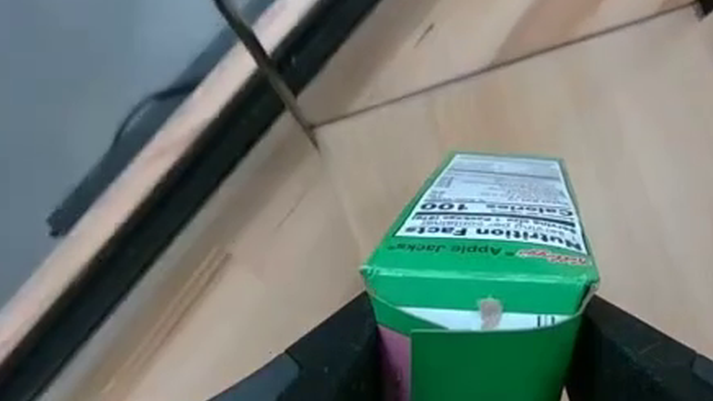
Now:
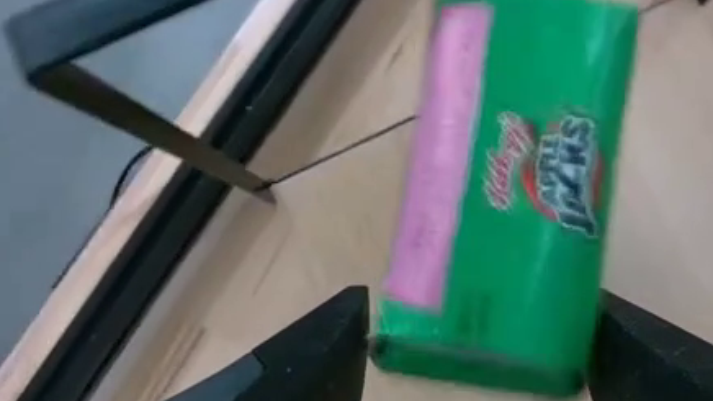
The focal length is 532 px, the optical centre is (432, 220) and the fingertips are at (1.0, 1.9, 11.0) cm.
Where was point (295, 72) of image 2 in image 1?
[342, 27]
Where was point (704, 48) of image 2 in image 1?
[698, 58]
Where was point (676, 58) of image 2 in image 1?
[675, 62]
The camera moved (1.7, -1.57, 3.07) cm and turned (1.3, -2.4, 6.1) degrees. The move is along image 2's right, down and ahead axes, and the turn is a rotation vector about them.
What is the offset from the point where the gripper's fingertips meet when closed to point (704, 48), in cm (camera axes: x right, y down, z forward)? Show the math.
In image 1: (698, 58)
Lens distortion: small
Without the rotation = (698, 58) rotated by (-1.3, 2.4, -6.1) degrees = (706, 39)
Disparity in y = 39 − 48 = -9 px, too small to triangulate
Depth ≈ 22.3 cm
Right of the camera = (x − centre x) × depth / focal length = (704 − 432) × 22.3 / 532 = 11.4 cm
Down from the camera = (y − centre y) × depth / focal length = (48 − 220) × 22.3 / 532 = -7.2 cm
From the fingertips = (right, down, depth) − fingertips = (11.4, -7.2, 22.3) − (1.0, 1.9, 11.0) = (10.4, -9.1, 11.3) cm
Is that point where the fingertips would close? no
